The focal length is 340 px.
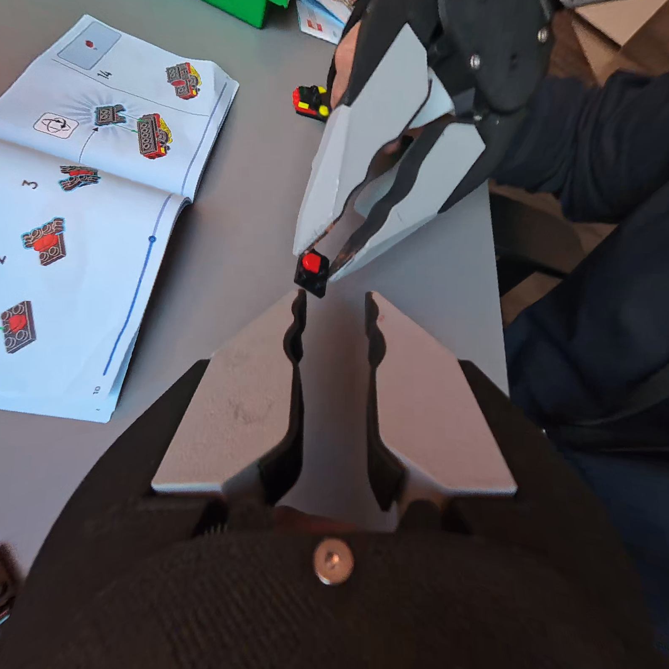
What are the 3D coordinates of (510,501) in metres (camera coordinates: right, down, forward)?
(0.032, 0.030, 0.062)

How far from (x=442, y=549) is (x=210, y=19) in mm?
395

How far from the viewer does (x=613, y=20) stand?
3490mm

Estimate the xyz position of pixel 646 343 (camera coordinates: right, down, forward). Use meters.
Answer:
(0.214, 0.005, 0.232)

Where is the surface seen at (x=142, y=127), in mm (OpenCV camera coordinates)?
(-117, -127, 203)

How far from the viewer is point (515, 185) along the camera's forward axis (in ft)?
1.192

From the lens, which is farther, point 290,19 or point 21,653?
point 290,19

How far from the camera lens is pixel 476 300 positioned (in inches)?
10.20

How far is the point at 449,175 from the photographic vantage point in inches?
6.45

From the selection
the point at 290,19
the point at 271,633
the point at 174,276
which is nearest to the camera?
the point at 271,633

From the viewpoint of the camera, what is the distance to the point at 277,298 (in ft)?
0.643

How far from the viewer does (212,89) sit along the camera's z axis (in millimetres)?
235

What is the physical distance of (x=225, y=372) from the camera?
90 millimetres

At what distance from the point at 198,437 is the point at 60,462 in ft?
0.326

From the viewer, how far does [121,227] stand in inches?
6.08

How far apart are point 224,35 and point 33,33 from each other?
5.30 inches

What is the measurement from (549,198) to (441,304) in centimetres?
49.1

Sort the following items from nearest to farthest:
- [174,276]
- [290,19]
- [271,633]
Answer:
1. [271,633]
2. [174,276]
3. [290,19]

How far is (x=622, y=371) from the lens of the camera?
24.1 centimetres

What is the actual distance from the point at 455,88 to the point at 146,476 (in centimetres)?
19.8

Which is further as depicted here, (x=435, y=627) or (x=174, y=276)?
(x=174, y=276)

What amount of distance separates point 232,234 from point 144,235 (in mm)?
54
